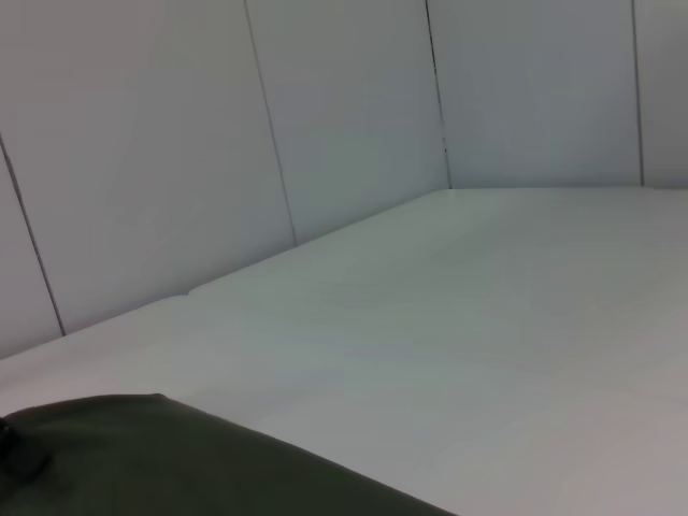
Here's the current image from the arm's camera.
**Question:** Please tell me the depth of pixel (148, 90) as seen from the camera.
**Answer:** around 88.1 centimeters

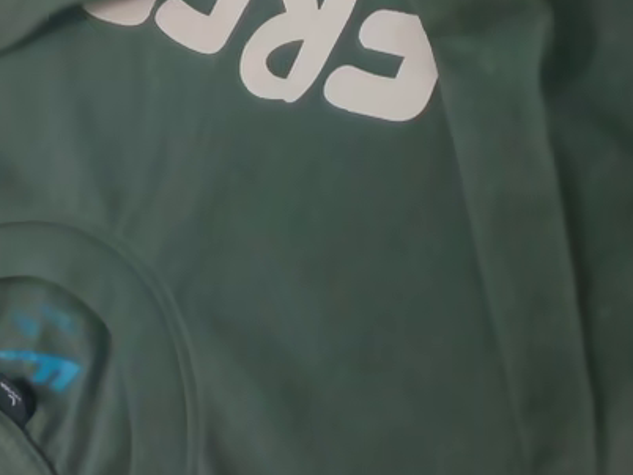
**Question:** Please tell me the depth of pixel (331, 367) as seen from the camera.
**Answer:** around 26.9 centimeters

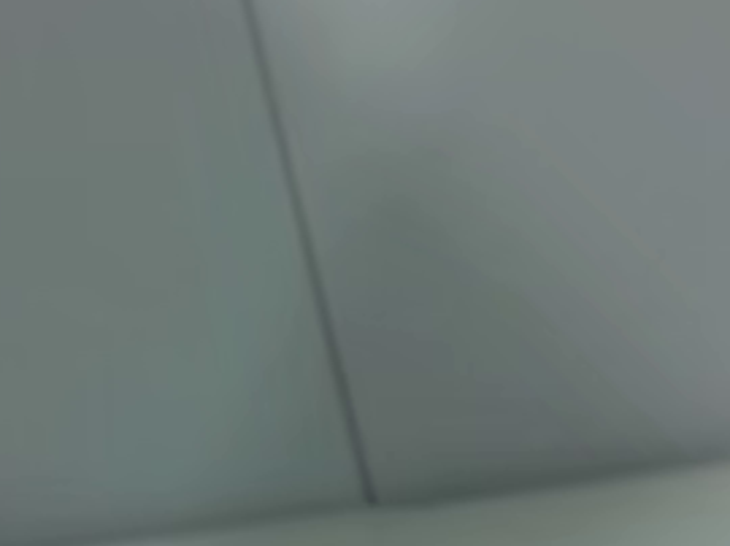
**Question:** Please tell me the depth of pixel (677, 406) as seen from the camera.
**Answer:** around 106.2 centimeters

